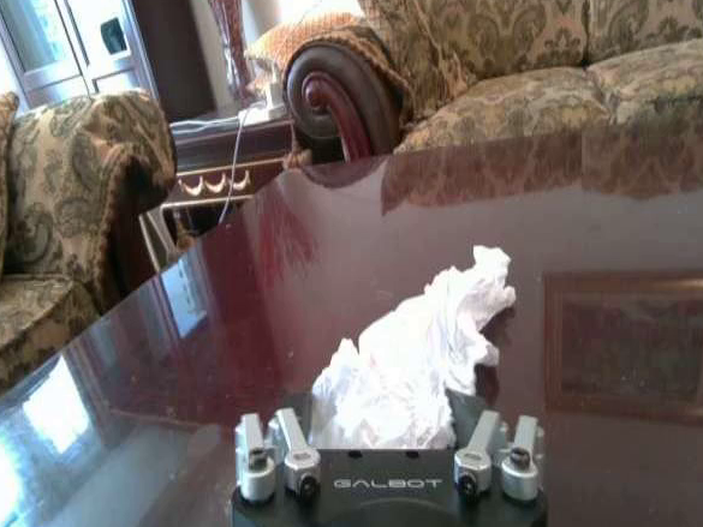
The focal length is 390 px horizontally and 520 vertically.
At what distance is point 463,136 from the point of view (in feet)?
3.221

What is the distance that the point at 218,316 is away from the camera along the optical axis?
349mm

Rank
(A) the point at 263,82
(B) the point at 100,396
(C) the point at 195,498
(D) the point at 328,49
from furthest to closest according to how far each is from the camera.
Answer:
1. (A) the point at 263,82
2. (D) the point at 328,49
3. (B) the point at 100,396
4. (C) the point at 195,498

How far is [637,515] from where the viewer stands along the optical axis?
0.146 m

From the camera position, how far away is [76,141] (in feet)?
2.614

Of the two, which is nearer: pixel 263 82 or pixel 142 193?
pixel 142 193

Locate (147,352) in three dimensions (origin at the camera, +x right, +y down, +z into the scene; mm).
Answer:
(-171, 56, 326)

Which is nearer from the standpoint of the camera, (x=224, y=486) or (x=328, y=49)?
(x=224, y=486)

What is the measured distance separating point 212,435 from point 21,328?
61.9cm

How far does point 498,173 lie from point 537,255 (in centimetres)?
19.5

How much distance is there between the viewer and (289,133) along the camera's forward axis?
1275 millimetres

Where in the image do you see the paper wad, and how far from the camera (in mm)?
[417,345], 239 mm

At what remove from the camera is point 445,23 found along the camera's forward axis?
1.447 meters

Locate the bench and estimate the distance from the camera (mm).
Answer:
[268,273], 398 mm

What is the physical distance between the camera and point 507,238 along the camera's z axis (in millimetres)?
353

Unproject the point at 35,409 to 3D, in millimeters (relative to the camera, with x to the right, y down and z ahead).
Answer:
(-240, 84, 294)

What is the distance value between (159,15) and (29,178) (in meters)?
1.471

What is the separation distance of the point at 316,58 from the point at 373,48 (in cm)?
16.0

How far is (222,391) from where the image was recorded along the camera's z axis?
0.861 feet
